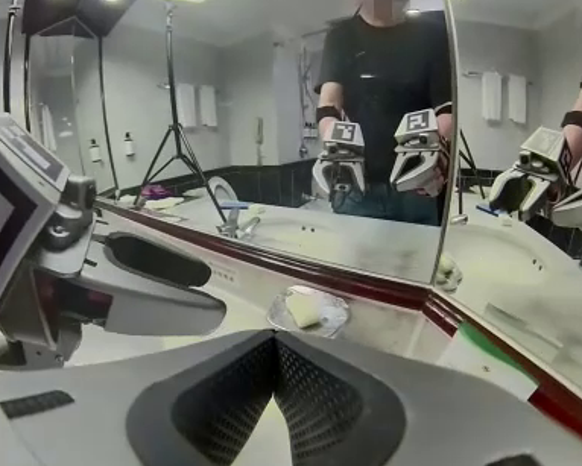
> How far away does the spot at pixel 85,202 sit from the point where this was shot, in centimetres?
about 12.4 centimetres
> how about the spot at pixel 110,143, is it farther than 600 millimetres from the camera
yep
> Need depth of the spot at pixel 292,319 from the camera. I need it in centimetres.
about 29.7 centimetres
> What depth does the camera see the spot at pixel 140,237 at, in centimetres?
about 17.3 centimetres
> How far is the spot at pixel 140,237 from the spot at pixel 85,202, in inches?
about 2.2 inches
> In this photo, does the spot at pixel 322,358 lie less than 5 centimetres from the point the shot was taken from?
nope
